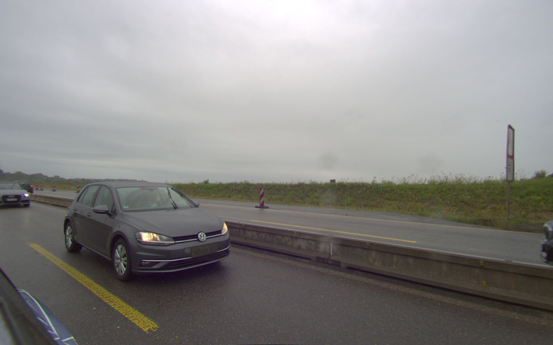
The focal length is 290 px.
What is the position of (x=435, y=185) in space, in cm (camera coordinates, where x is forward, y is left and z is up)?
(2053, -1163, -98)

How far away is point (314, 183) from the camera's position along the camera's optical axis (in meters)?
29.3

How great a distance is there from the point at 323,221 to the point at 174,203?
6485 mm

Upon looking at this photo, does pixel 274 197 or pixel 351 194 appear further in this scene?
pixel 274 197

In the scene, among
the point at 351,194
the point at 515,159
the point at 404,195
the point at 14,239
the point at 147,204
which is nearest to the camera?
the point at 147,204

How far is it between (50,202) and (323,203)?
18.3 meters

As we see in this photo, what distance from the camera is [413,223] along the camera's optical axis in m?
10.2

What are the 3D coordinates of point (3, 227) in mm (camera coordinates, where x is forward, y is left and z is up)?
(9321, 8706, -1757)

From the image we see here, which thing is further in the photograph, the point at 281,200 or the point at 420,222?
the point at 281,200

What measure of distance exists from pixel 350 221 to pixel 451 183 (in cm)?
1292

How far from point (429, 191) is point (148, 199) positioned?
18.1 meters

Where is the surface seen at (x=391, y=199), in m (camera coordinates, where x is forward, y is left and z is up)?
(19.78, -8.22, -1.89)

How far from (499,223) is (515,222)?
52 cm

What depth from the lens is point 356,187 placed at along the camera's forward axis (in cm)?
2299

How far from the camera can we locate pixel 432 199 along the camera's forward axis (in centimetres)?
1798

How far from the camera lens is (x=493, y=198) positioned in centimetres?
1589

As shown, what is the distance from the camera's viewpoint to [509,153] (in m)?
10.2

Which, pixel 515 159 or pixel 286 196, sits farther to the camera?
pixel 286 196

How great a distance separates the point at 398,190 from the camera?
20.5m

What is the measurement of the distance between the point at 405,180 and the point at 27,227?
22.9 metres

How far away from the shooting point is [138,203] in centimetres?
634

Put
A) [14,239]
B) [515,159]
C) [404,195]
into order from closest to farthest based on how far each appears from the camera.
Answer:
[14,239]
[515,159]
[404,195]

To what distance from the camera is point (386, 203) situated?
1932cm
